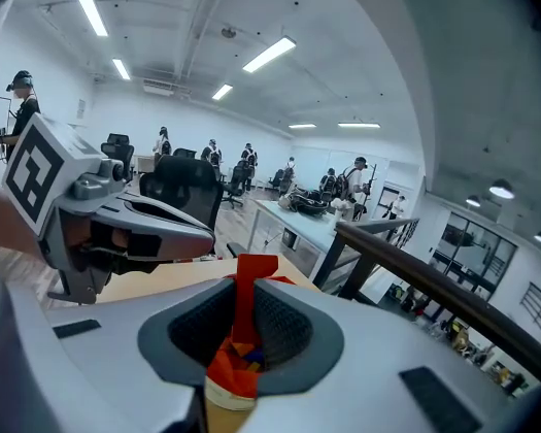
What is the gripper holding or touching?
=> A red, flexible-looking item
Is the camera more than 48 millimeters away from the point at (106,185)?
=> yes
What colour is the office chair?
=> The office chair is black.
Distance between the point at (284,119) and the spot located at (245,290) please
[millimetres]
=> 6874 millimeters
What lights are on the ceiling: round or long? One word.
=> Both
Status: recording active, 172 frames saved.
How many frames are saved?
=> 172 frames are saved.
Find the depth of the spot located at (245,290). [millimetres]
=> 106 millimeters
